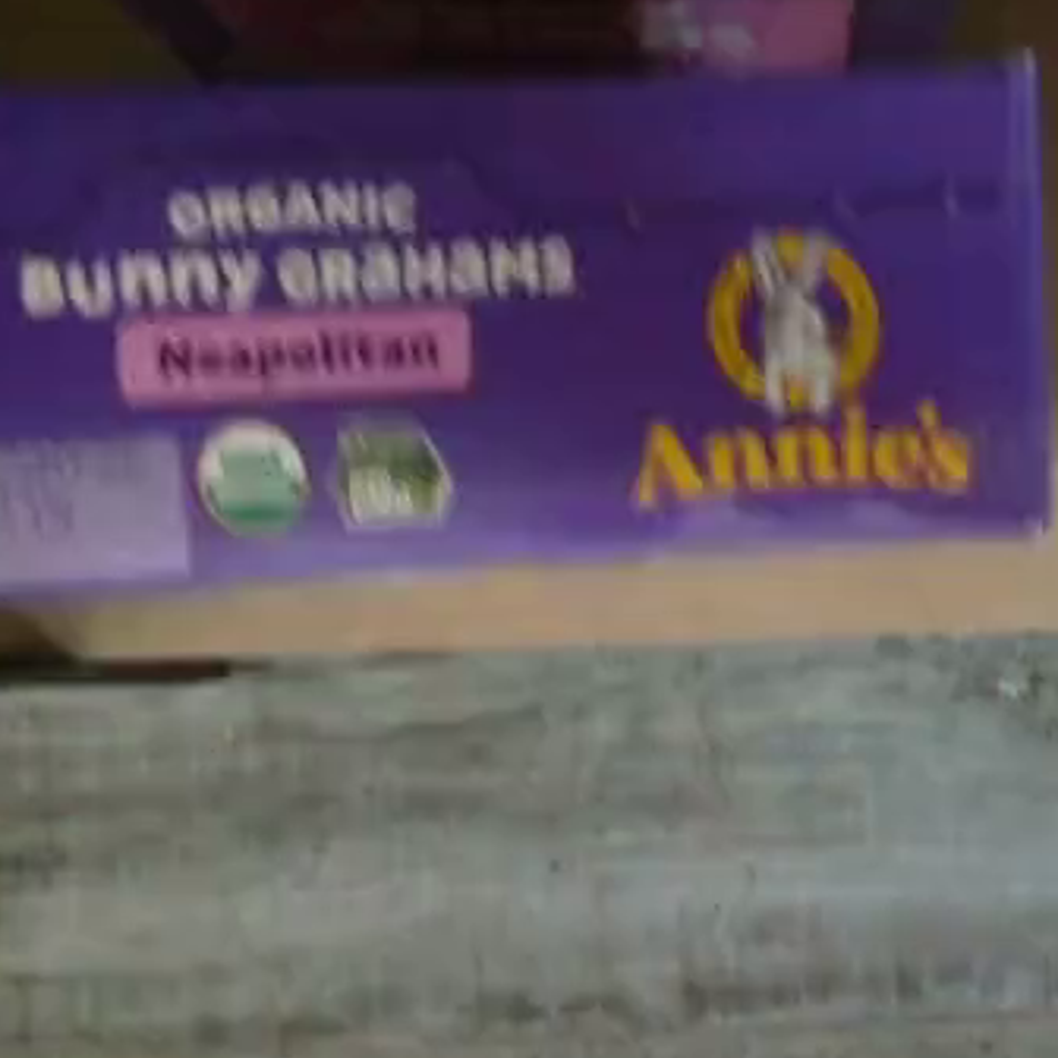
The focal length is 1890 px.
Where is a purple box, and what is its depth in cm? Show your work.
Location: (105, 338)
Edges: (392, 89), (404, 568)
Size in the image = sqrt((404 - 392)^2 + (568 - 89)^2) = 479 px
Actual size ≈ 4.4 cm
Depth = focal length * actual size / size in the image = 1890 * 4.4 / 479 = 17.4 cm
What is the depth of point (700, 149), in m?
0.17
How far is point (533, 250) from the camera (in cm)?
17.3
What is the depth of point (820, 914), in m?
0.44
